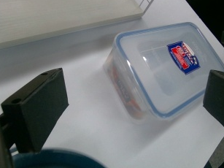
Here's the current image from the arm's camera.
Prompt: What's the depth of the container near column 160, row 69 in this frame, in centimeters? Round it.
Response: Depth: 21 cm.

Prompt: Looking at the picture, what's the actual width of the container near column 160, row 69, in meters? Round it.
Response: My estimate is 0.12 m.

